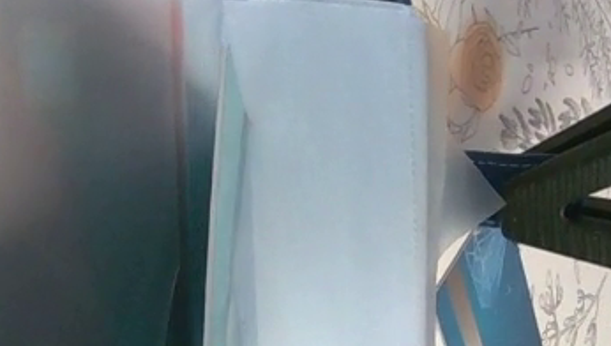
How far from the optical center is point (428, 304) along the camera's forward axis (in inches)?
7.05

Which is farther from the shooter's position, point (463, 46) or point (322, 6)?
point (463, 46)

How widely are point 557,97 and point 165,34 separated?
196mm

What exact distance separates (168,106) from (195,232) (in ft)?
0.071

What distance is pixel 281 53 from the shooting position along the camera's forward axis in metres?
0.144

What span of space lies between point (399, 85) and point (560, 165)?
53mm

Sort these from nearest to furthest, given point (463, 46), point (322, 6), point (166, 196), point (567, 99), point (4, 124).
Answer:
point (4, 124) → point (166, 196) → point (322, 6) → point (463, 46) → point (567, 99)

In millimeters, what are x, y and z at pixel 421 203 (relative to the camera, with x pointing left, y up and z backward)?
(-25, -7, -176)

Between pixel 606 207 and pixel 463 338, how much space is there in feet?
0.178

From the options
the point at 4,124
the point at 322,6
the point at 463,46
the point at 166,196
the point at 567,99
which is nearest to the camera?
the point at 4,124

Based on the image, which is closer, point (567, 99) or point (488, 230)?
point (488, 230)

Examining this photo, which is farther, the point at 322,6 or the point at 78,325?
the point at 322,6

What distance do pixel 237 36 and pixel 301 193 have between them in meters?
0.032

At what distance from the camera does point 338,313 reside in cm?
15.3

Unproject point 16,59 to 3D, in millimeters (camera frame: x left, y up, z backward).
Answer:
(40, 16, -102)

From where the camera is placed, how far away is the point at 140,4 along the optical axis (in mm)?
121

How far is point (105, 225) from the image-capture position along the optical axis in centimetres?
11.4

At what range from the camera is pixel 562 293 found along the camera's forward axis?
11.70 inches

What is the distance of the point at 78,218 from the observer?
110 millimetres

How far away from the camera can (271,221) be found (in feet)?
0.461

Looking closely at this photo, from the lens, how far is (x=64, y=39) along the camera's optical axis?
4.27 inches

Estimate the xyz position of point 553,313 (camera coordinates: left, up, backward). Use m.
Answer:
(-0.088, -0.051, -0.289)
